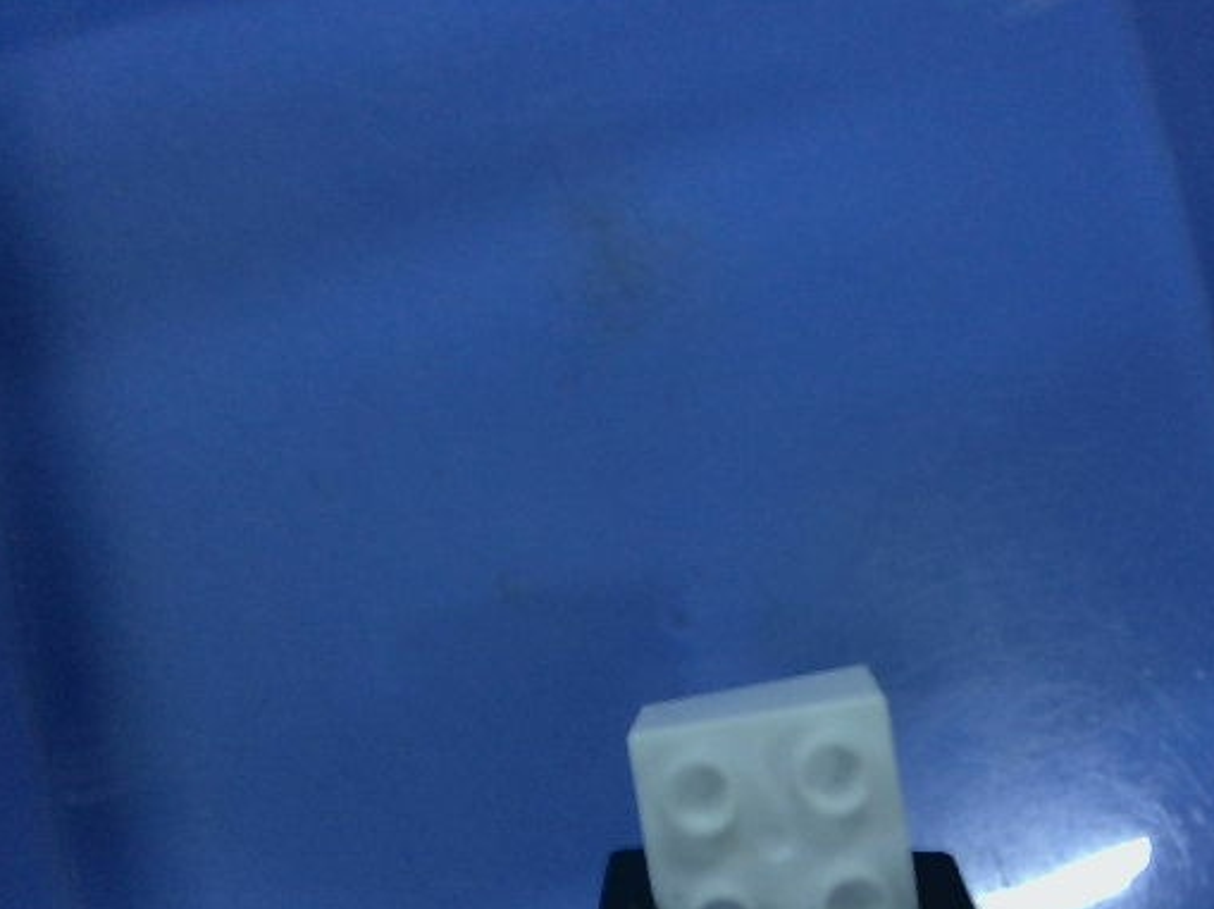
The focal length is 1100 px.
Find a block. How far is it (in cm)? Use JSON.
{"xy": [778, 848], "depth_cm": 14.7}
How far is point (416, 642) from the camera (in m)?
0.190
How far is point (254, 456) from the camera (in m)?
0.190
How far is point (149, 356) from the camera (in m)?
0.191
